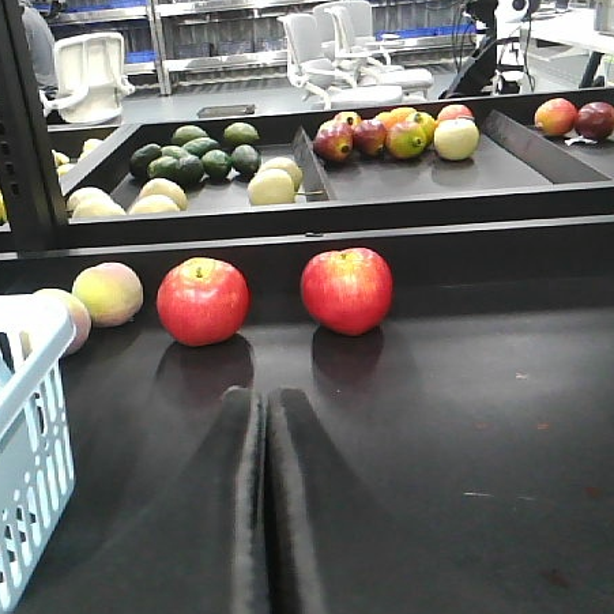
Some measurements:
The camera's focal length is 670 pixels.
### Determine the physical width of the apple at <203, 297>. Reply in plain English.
That'd be about 9.9 cm.

